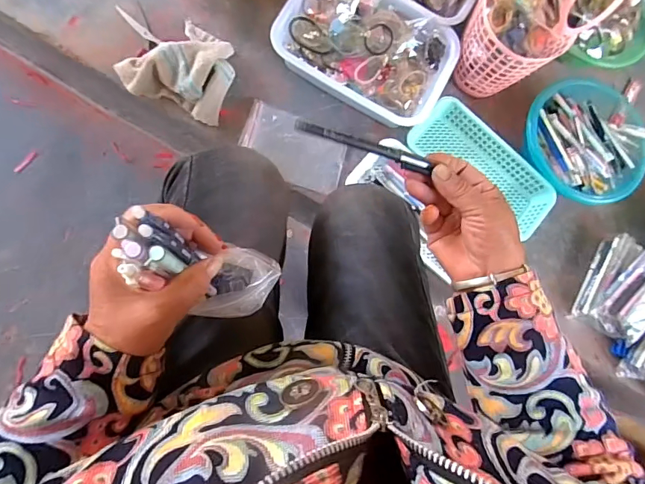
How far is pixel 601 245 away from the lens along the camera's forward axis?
761mm

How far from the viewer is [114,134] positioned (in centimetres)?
83.9

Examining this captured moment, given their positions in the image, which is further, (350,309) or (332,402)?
(350,309)

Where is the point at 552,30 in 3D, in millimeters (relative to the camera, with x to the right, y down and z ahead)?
(380, -350, 692)

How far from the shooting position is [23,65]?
2.757 ft

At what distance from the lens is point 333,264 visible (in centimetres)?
46.4

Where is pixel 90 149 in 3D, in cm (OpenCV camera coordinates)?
(-45.9, -18.4, 82.9)

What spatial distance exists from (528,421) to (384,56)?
22.75 inches

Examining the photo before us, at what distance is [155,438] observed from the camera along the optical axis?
0.734 feet

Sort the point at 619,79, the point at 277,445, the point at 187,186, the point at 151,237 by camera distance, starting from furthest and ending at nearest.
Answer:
the point at 619,79 → the point at 187,186 → the point at 151,237 → the point at 277,445

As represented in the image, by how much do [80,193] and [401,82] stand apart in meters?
0.634

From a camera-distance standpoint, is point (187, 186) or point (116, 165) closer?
point (187, 186)

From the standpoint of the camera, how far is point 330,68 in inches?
27.13

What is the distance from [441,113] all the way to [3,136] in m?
0.833

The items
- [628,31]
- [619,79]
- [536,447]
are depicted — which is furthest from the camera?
[619,79]

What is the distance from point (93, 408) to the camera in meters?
0.272

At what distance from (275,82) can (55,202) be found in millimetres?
479

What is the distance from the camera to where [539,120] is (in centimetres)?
74.0

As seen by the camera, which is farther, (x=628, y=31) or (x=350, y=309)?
(x=628, y=31)

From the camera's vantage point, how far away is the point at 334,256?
462 millimetres

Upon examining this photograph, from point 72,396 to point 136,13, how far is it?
2.209 feet

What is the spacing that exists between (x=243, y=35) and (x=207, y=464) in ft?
2.363

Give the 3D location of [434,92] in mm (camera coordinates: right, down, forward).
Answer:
(187, -249, 698)
